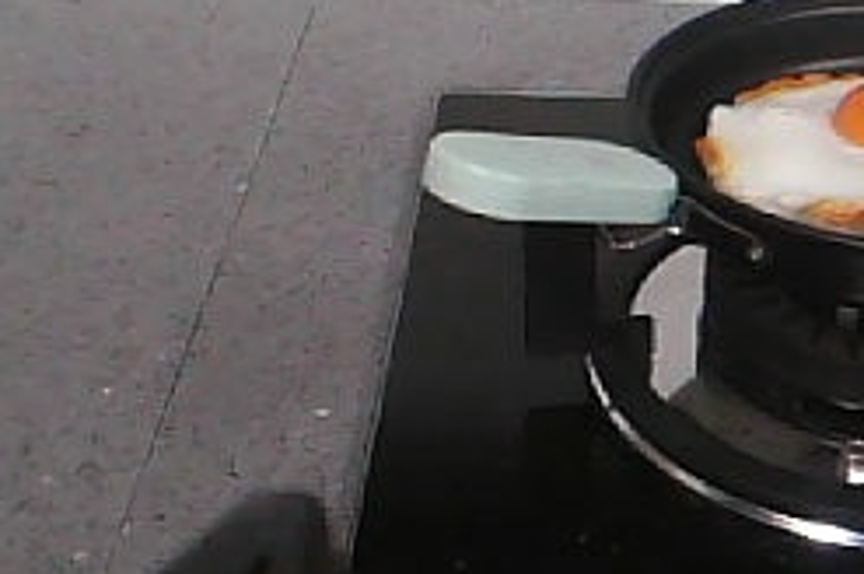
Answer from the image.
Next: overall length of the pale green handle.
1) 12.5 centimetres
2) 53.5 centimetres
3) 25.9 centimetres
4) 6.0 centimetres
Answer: 4
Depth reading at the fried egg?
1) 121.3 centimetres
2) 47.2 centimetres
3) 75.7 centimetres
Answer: 2
